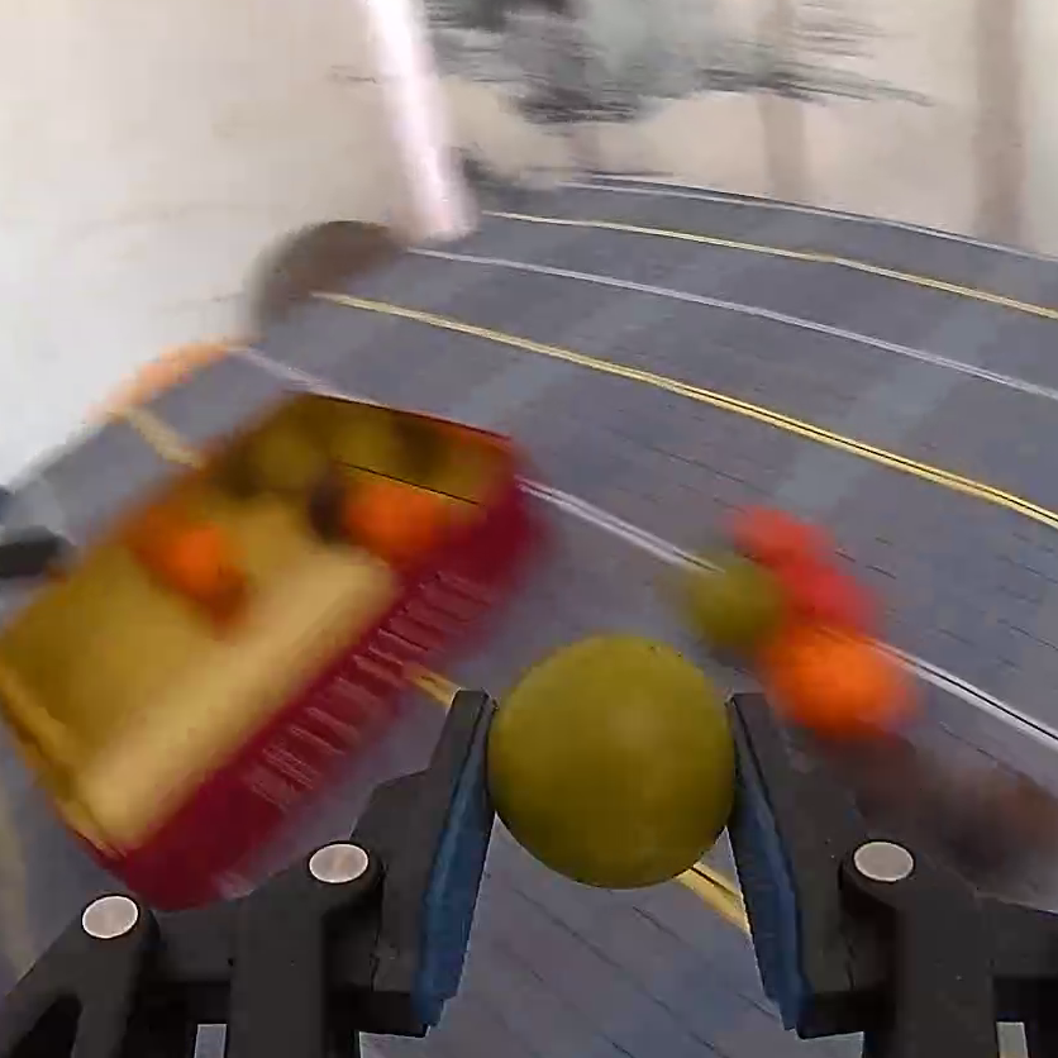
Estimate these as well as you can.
How much jaw opening does the green fruit located at (609, 748) require?
3.5 centimeters

distance from camera to the green fruit located at (609, 748)?
10.1 centimeters

